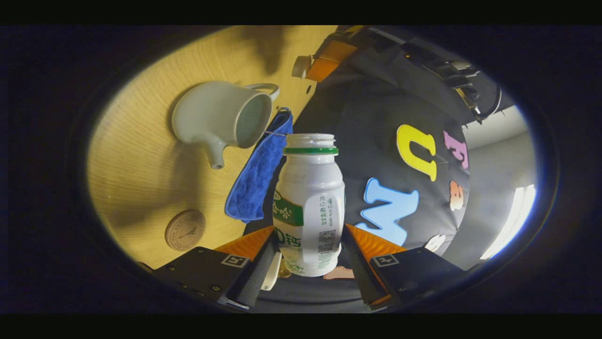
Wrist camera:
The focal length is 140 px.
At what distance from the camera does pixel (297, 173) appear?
approximately 3.8 in
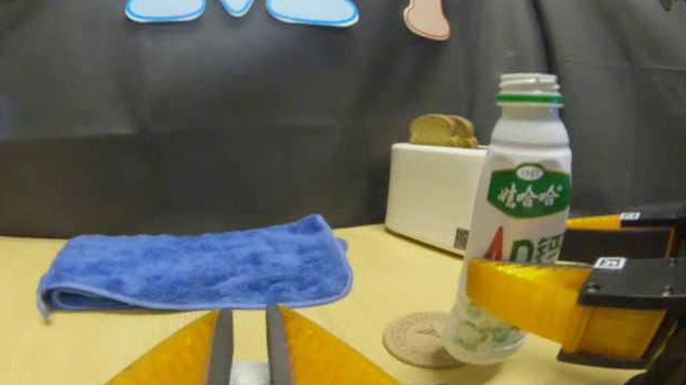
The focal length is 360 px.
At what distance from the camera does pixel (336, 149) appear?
approximately 25.6 in
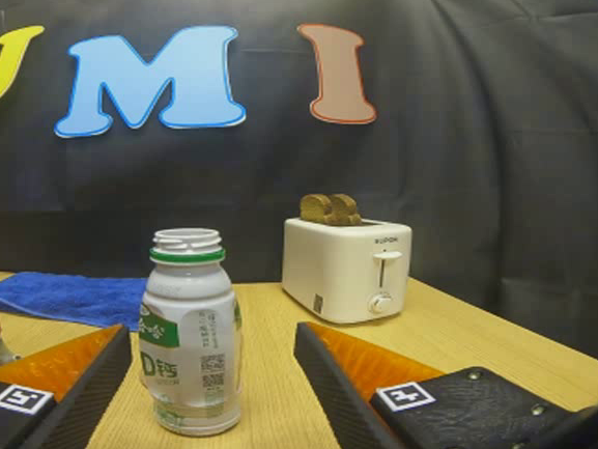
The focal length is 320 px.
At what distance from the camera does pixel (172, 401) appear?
approximately 5.8 in
